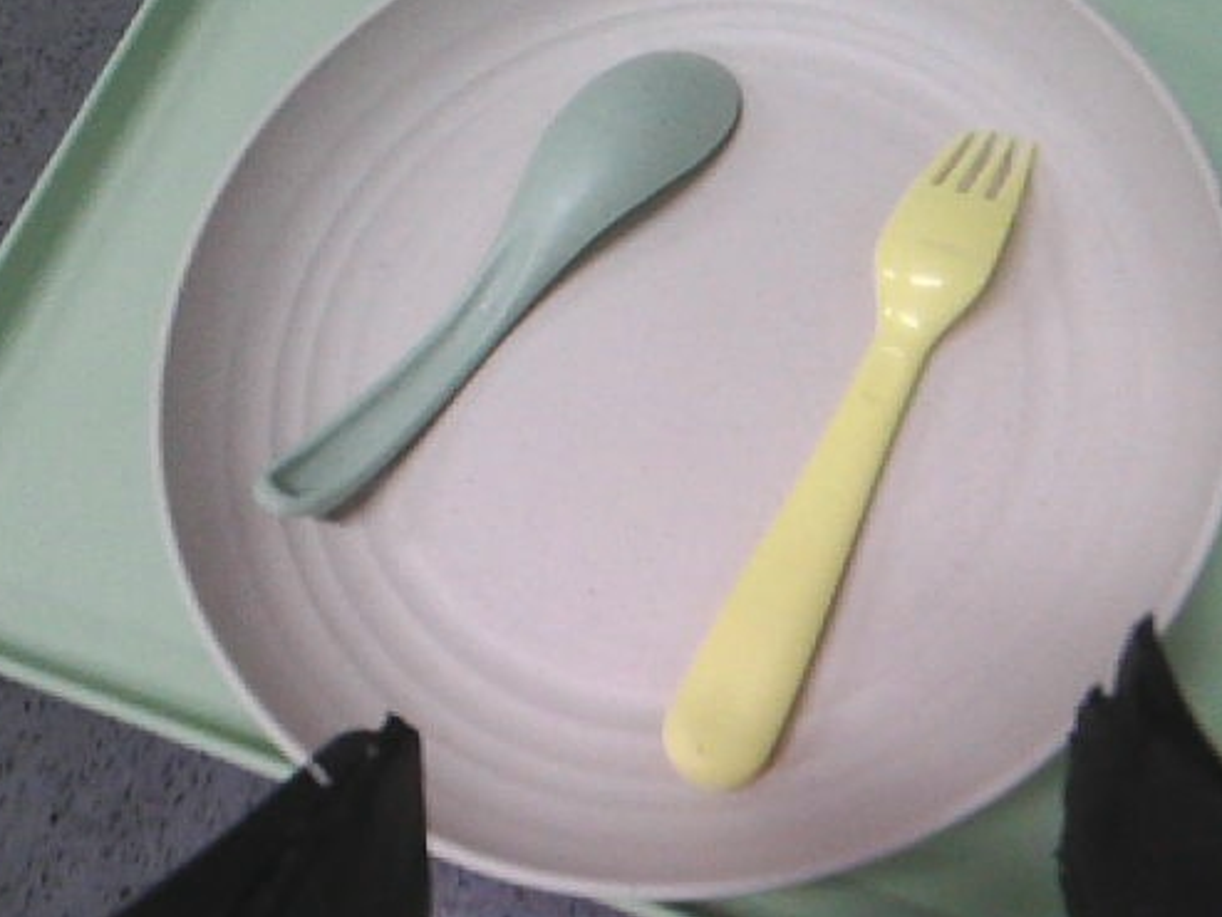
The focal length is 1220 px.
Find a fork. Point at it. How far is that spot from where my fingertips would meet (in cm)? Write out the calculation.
Where the fingertips would meet: pixel (739, 811), depth ≈ 11.7 cm
Fork: pixel (945, 234), depth ≈ 27.2 cm
Forward = object depth - fingertip depth = 27.2 - 11.7 = 15.5 cm
Right of the fingertips ≈ 5.0 cm
Down from the fingertips ≈ -8.6 cm
Distance = sqrt(forward^2 + right^2 + down^2) = sqrt(15.5^2 + 5.0^2 + (-8.6)^2) = 18.4 cm
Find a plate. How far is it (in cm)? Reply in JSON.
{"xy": [521, 593], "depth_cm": 26.3}
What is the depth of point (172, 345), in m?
0.264
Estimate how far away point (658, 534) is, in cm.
26.3
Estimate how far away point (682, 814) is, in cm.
23.1
